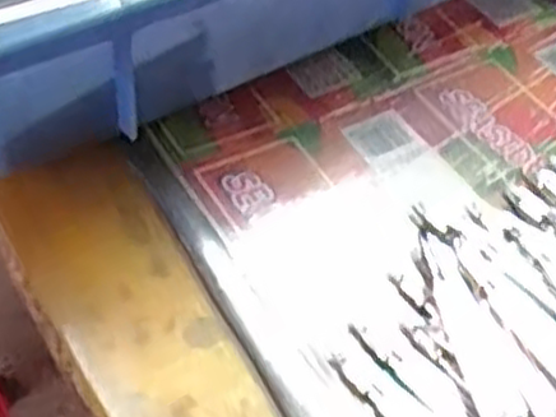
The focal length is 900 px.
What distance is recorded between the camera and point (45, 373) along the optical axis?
99.6 cm

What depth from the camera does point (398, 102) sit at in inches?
16.07

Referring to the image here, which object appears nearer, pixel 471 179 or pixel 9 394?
pixel 471 179

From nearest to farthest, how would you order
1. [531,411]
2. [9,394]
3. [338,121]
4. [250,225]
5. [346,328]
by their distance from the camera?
[531,411]
[346,328]
[250,225]
[338,121]
[9,394]

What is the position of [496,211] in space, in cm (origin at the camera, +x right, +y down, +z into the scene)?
(8.8, 0.1, 36.0)

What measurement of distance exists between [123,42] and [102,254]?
81 mm

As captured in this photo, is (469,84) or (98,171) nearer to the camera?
(98,171)

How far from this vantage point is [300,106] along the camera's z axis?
0.399 m

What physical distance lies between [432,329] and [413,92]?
0.133m

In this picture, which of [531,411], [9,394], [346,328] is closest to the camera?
[531,411]

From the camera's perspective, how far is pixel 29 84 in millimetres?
320

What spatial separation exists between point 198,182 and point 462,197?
0.108m

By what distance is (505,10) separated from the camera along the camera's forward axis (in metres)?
0.451

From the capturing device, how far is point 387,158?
384mm

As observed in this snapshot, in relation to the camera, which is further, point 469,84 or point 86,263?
point 469,84

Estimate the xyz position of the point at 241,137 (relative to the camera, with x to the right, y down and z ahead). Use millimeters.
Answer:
(-15, -31, 385)

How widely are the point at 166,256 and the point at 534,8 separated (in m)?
0.238

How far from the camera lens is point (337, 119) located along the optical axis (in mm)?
399

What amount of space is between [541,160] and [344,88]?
9.4 centimetres

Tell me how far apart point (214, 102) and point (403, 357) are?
0.148 m

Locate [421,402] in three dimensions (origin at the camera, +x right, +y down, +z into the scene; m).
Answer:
(0.048, 0.065, 0.301)

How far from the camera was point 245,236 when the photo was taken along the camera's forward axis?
13.92 inches

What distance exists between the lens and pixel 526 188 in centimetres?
36.6
